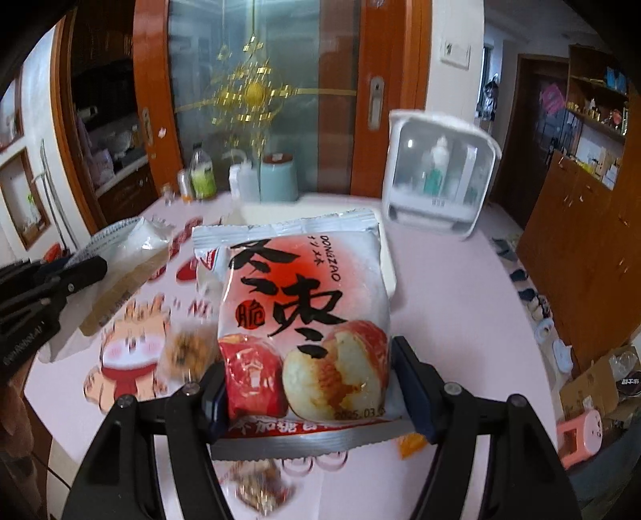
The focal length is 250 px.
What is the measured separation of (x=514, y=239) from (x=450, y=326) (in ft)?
7.816

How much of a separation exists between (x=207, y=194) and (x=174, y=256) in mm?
277

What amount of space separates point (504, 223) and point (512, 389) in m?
2.670

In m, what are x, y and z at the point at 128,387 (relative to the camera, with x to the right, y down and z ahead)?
(-0.322, 0.187, 0.280)

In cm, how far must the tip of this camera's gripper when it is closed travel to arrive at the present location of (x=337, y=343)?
5.1

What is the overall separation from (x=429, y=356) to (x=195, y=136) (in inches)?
35.57

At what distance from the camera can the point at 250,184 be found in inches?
25.40

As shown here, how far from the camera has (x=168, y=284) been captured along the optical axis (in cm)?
45.1

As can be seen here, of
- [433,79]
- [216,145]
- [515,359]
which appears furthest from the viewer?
[216,145]

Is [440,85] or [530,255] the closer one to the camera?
[440,85]

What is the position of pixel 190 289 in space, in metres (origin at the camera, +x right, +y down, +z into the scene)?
(-0.265, 0.029, 0.443)

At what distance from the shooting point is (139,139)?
1250mm

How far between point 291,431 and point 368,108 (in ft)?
2.364

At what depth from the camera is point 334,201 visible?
70.6 cm

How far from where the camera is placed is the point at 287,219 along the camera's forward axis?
52.9 centimetres

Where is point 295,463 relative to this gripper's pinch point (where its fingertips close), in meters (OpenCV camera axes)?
(-0.034, 0.198, 0.110)

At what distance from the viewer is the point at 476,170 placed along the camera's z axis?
44.2 centimetres

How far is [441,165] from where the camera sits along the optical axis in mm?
489

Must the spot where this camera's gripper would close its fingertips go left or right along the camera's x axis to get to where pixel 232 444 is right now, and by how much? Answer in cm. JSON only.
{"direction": "left", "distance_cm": 3.4}

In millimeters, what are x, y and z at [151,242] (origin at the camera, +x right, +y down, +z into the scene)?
(-116, -23, 136)

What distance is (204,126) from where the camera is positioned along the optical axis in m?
0.632

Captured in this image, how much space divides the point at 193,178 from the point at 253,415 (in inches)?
30.34

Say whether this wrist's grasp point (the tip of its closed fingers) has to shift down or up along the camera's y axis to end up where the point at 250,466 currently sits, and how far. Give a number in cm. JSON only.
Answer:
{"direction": "down", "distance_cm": 19.2}

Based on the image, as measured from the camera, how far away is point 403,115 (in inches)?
16.91

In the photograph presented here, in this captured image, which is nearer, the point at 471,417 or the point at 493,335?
the point at 471,417

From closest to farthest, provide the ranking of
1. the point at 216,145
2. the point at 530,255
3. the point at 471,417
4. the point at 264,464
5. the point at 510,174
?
1. the point at 471,417
2. the point at 264,464
3. the point at 216,145
4. the point at 530,255
5. the point at 510,174

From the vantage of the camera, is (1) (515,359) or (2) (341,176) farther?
(2) (341,176)
